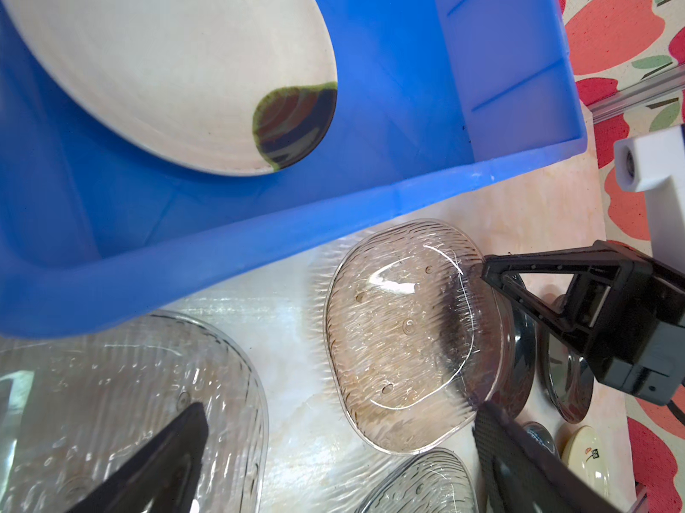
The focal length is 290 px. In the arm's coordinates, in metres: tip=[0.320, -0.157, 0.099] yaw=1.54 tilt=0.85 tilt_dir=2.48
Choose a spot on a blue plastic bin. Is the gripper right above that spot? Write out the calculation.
Blue plastic bin: pixel (67, 193)
Spot straight below the gripper: (255, 371)
Gap right in the image ≈ -0.087 m
Gap up in the image ≈ 0.077 m
Image right, in the arm's axes = (cos(yaw), sin(yaw)) = (cos(1.54), sin(1.54)) = (0.031, 1.000)
Image up, in the arm's axes = (-sin(yaw), cos(yaw)) = (-1.000, 0.031)
Move = gap right × image right + gap up × image up = -0.087 × (0.031, 1.000) + 0.077 × (-1.000, 0.031) = (-0.080, -0.085) m
Target = tip + move = (0.320, -0.157) + (-0.080, -0.085) = (0.240, -0.242) m
Distance to move = √((-0.080)² + (-0.085)²) = 0.117 m
Lined up (within 0.02 m)? 0.117 ≥ 0.02, so no
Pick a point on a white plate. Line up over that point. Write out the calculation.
White plate: pixel (173, 70)
Spot straight below the gripper: (255, 371)
Gap right in the image ≈ -0.055 m
Gap up in the image ≈ 0.144 m
Image right, in the arm's axes = (cos(yaw), sin(yaw)) = (cos(1.54), sin(1.54)) = (0.031, 1.000)
Image up, in the arm's axes = (-sin(yaw), cos(yaw)) = (-1.000, 0.031)
Move = gap right × image right + gap up × image up = -0.055 × (0.031, 1.000) + 0.144 × (-1.000, 0.031) = (-0.146, -0.051) m
Target = tip + move = (0.320, -0.157) + (-0.146, -0.051) = (0.174, -0.208) m
Distance to move = √((-0.146)² + (-0.051)²) = 0.155 m
Already lined up (within 0.02 m)? 0.155 ≥ 0.02, so no
